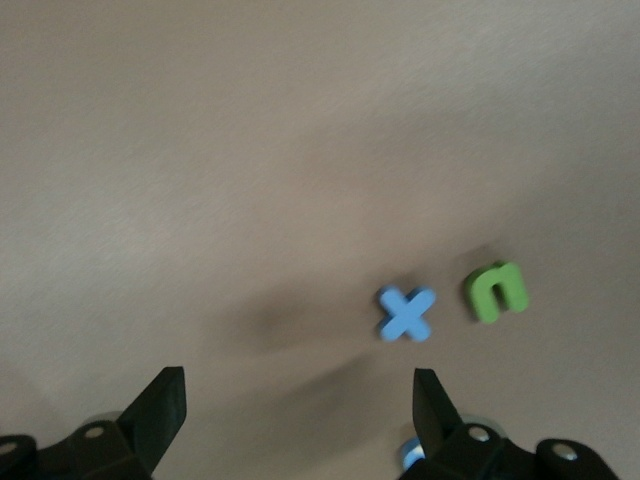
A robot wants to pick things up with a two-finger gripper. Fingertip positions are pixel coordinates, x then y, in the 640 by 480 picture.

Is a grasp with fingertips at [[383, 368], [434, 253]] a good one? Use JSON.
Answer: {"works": true}

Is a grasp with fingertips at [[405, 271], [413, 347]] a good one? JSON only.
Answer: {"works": true}

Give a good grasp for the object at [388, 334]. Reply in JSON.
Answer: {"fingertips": [[355, 310], [452, 312]]}

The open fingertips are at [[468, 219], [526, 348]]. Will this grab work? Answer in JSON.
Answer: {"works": true}

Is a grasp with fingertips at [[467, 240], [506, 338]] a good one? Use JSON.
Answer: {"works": true}

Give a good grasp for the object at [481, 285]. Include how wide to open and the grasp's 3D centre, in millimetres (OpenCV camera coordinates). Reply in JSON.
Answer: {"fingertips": [[446, 308], [537, 268]], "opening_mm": 46, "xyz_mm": [79, 21, 182]}

